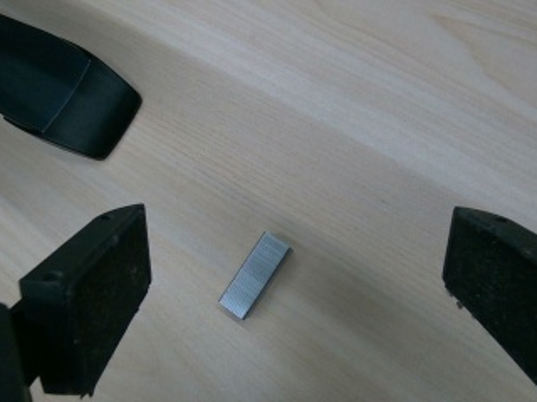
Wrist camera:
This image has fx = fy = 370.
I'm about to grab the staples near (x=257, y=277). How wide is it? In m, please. 0.013 m.
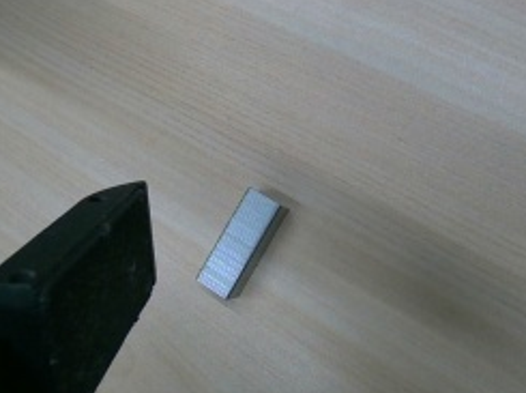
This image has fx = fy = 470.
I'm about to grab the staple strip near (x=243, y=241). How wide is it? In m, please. 0.014 m.
